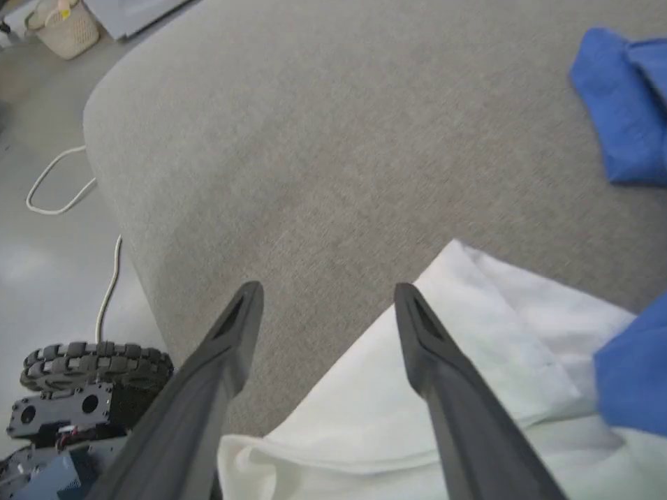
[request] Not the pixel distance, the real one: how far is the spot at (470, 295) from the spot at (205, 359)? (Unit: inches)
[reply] Somewhere around 4.8 inches.
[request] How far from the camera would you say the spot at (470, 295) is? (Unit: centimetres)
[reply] It's 16.0 centimetres away.
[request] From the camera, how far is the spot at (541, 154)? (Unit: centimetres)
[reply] I'd say 17.8 centimetres.
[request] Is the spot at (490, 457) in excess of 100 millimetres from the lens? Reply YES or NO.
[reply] NO
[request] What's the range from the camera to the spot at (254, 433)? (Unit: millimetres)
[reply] About 172 millimetres from the camera.
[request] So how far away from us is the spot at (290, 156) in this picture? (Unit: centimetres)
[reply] I'd say 22.5 centimetres.
